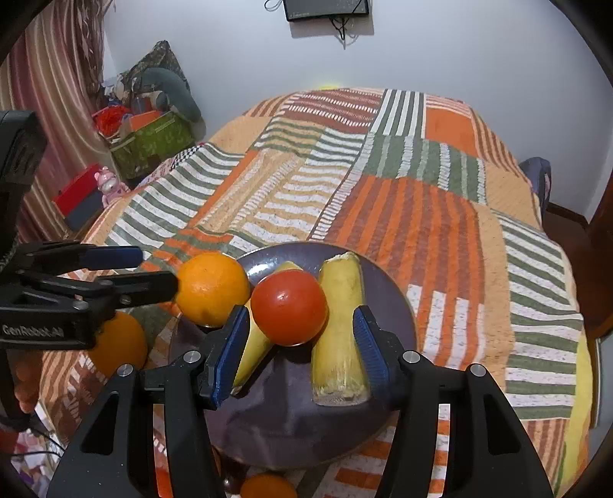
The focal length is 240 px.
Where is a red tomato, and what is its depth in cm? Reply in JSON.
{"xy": [288, 301], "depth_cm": 12.9}
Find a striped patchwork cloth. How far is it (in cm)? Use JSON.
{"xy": [403, 179], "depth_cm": 30.0}
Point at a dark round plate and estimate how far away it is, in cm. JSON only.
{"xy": [273, 426], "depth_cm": 12.8}
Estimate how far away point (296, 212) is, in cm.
28.1
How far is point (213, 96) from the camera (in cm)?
118.8
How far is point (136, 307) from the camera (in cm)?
21.3
